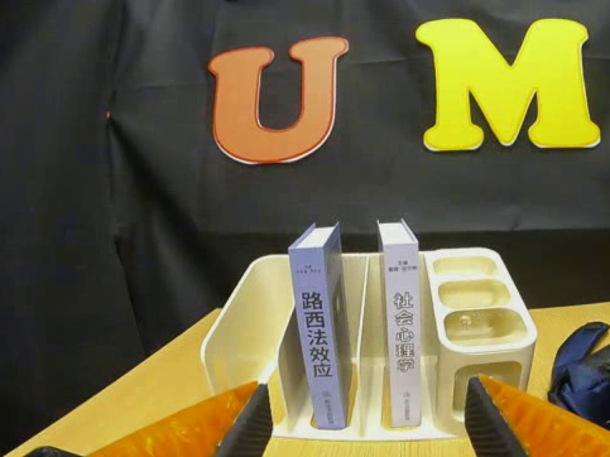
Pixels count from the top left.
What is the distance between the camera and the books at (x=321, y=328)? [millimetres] Relative to the camera, the books at (x=321, y=328) sits at a depth of 366 millimetres.
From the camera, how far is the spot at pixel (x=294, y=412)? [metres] The spot at pixel (x=294, y=412) appears at a camera distance of 0.409 metres.
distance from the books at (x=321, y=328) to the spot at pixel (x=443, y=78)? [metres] The 3D distance between the books at (x=321, y=328) and the spot at pixel (x=443, y=78) comes to 0.561 metres.
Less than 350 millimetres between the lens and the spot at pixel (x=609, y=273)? No.
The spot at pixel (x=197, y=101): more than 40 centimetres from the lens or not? Yes.
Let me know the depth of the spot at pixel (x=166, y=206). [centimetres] Relative to the camera, the spot at pixel (x=166, y=206) sits at a depth of 85.2 centimetres.
